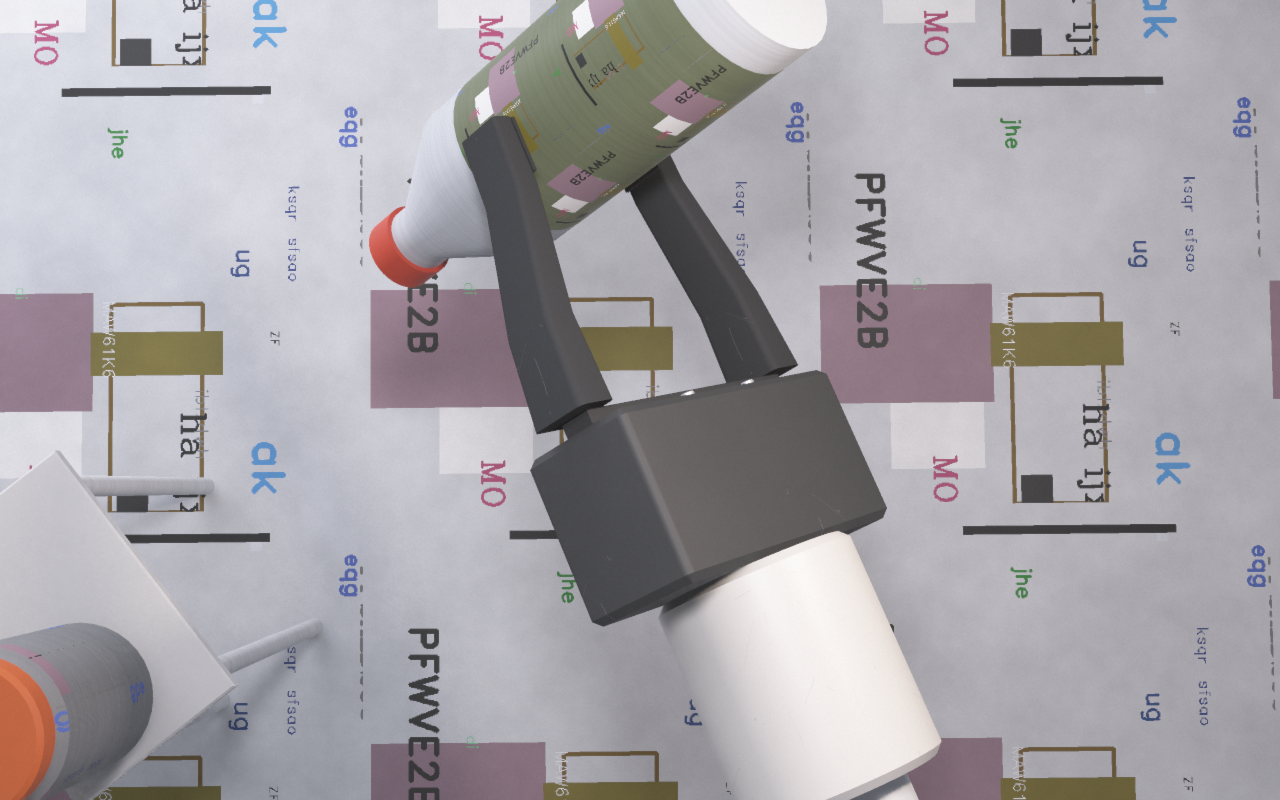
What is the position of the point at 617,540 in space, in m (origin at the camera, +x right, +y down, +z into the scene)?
(-0.007, 0.045, 0.496)

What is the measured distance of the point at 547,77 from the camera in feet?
1.725

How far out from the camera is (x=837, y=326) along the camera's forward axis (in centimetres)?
94.4

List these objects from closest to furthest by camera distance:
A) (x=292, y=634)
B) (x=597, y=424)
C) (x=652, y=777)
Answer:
(x=597, y=424)
(x=292, y=634)
(x=652, y=777)

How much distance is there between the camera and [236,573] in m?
0.937

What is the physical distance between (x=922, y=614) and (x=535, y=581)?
0.232 meters

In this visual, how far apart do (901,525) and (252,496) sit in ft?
1.279

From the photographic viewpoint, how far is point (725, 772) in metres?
0.518

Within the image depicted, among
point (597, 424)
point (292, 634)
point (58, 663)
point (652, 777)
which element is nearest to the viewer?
point (597, 424)

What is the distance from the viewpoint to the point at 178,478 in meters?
0.875

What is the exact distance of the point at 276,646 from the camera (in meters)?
0.817

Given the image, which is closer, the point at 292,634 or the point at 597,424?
the point at 597,424

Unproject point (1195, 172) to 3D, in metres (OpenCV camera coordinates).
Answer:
(0.337, -0.138, 0.949)

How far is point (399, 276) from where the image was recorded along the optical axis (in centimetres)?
62.1

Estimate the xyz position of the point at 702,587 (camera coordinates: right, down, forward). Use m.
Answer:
(0.020, 0.061, 0.509)

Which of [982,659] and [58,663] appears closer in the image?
[58,663]

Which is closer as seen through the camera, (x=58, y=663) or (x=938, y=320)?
(x=58, y=663)

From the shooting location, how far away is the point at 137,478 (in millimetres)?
803

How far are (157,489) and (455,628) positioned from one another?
20.0cm

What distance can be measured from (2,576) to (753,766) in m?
0.379

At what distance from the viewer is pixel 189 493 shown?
89.7 cm

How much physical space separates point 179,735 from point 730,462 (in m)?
0.547

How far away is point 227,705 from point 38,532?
263 mm
